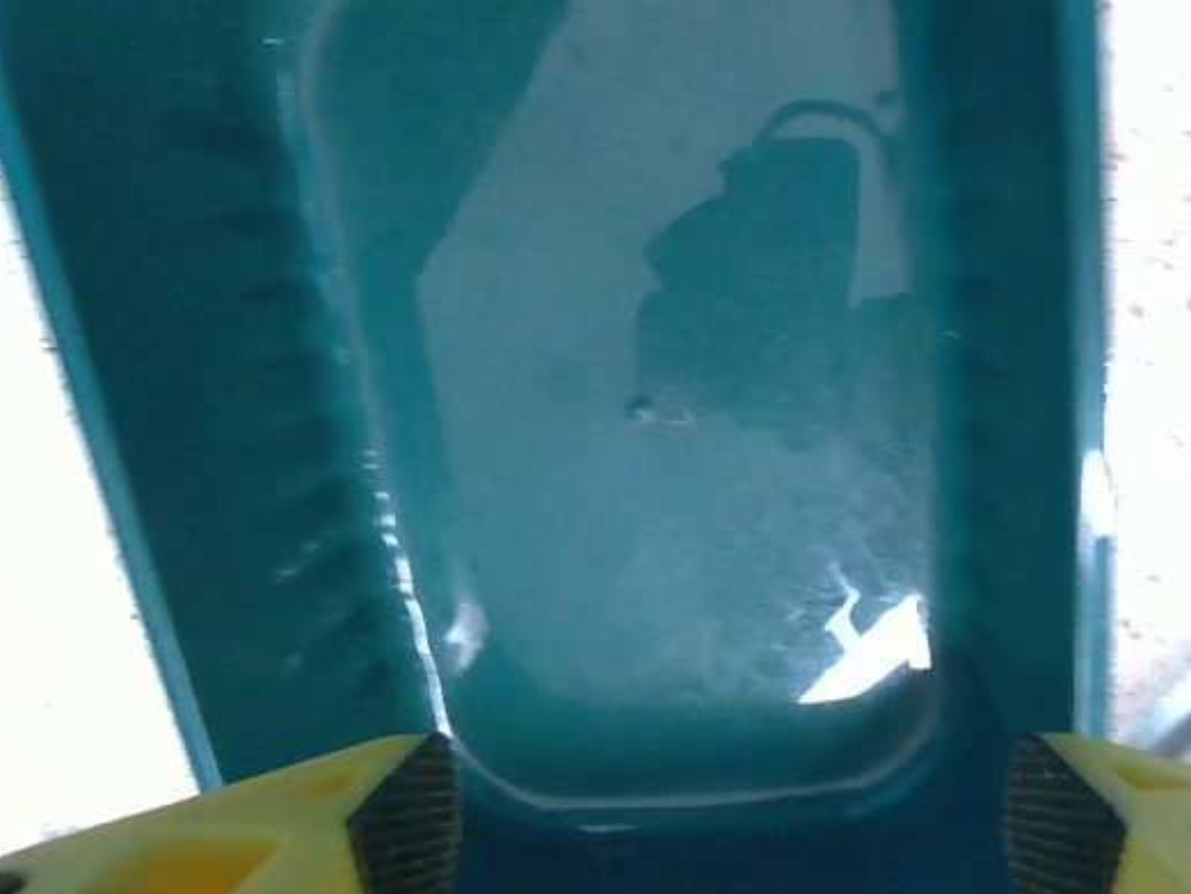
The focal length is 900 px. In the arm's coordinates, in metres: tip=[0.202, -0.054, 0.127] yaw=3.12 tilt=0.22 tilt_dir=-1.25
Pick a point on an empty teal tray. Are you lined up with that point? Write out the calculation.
Empty teal tray: at (670, 465)
Going straight down, the gripper lands at: (768, 469)
Offset right in the picture: about -0.023 m
Offset up in the picture: about 0.001 m
Picture right, in the arm's axes = (cos(yaw), sin(yaw)) = (cos(3.12), sin(3.12)) = (-1.000, 0.022)
Picture up, in the arm's axes = (-sin(yaw), cos(yaw)) = (-0.022, -1.000)
Move = offset right * picture right + offset up * picture up = -0.023 * (-1.000, 0.022) + 0.001 * (-0.022, -1.000) = (0.023, -0.002) m
Goal = tip + move = (0.202, -0.054) + (0.023, -0.002) = (0.225, -0.056) m
Distance to move = sqrt(0.023^2 + (-0.002)^2) = 0.023 m
Lined up (within 0.02 m)? 0.023 >= 0.02, so no
